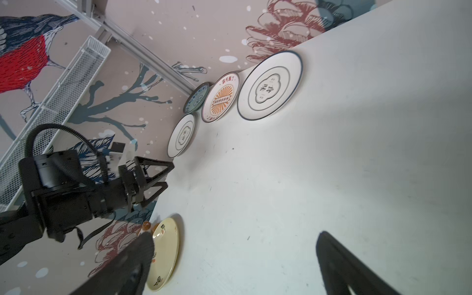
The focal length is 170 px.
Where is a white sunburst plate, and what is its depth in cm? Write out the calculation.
Position in the image: (220, 98)
Endpoints: (206, 122), (235, 72)
Size in pixels = √((235 - 206)² + (122 - 72)²) = 58 px
Actual size ≈ 17.9 cm
Depth = focal length × actual size / size in pixels = 170 × 17.9 / 58 = 52.5 cm
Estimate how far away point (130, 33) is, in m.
0.571
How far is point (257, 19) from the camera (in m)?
0.402
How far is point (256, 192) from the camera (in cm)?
31.6
